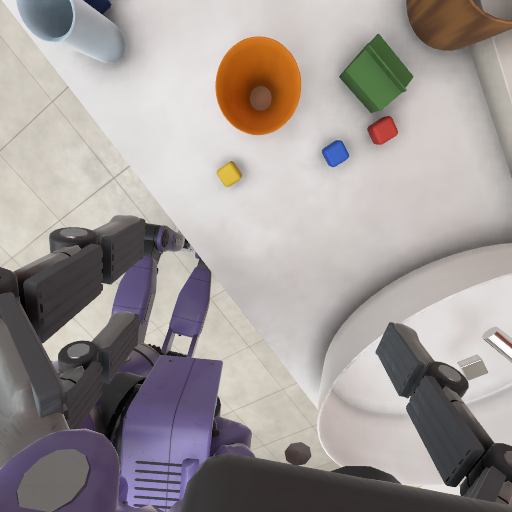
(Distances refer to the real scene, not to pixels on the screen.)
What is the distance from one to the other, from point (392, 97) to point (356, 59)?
7.4 cm

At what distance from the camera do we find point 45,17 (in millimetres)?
366

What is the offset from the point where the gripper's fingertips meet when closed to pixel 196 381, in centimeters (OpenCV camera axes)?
(-9.2, 15.5, 27.3)

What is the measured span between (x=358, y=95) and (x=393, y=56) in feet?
0.214

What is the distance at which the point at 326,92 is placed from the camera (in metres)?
0.469

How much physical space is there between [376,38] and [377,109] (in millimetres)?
89

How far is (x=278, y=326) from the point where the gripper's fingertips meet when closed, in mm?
514

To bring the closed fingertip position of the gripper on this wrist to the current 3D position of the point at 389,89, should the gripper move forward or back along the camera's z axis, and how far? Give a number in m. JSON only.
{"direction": "forward", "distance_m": 0.259}

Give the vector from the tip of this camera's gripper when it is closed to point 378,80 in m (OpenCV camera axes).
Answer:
(0.169, -0.278, 0.257)

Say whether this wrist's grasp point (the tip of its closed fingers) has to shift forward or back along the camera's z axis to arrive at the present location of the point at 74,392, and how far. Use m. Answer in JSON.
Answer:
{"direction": "back", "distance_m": 0.044}

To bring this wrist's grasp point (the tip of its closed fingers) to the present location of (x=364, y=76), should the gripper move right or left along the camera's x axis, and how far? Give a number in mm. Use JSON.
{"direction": "right", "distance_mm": 151}

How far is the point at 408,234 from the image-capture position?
55.2cm

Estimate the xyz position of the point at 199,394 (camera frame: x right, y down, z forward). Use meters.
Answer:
(-0.078, 0.190, 0.397)

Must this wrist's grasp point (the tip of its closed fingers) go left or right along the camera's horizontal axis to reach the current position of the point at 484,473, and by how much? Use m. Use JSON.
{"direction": "right", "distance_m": 0.062}

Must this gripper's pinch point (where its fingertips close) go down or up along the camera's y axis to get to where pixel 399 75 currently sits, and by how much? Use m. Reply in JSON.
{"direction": "up", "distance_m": 0.283}

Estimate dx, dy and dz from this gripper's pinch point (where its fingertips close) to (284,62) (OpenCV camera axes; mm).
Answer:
(34, -285, 230)

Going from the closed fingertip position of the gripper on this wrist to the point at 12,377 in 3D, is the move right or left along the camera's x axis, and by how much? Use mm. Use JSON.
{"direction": "left", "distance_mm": 46}

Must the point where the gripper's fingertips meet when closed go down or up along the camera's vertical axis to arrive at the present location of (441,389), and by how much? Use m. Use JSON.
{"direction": "down", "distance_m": 0.022}

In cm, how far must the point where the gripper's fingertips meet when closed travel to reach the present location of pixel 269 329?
51.9

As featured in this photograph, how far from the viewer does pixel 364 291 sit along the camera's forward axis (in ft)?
1.978
